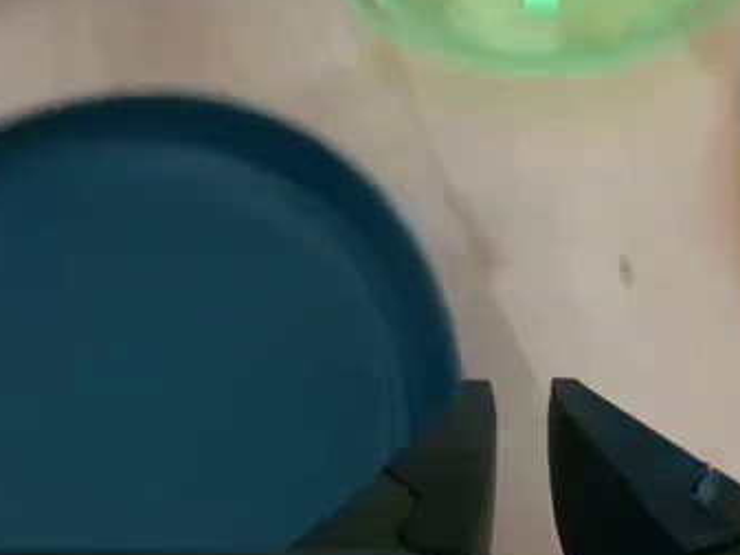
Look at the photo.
What is the distance between the camera and point (5, 297)? (Unit: inches) Say it as you would aloud.

nine inches

am i right that point (532, 77) is further from camera than point (738, 314)

yes

Estimate how far from the lens point (222, 268) is. (Unit: inches) Say it as you would aloud.

eight inches

What's the camera's distance to point (385, 411)? (Unit: inches) Say it as you would aloud.

seven inches

Need depth of point (398, 187) from the camera. (Unit: inches) Say it as you would aloud.

nine inches

Depth to point (365, 255), please. (Unit: inches) Say it as you would aloud.

eight inches

